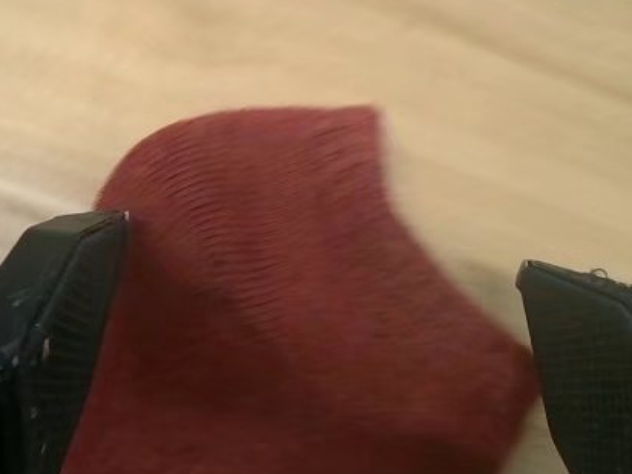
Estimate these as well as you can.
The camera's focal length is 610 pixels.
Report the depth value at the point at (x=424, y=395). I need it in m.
0.105

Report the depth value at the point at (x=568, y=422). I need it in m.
0.092

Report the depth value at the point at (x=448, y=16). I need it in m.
0.149

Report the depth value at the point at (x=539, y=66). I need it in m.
0.151

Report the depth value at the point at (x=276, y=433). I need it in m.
0.099

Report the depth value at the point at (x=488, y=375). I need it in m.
0.109

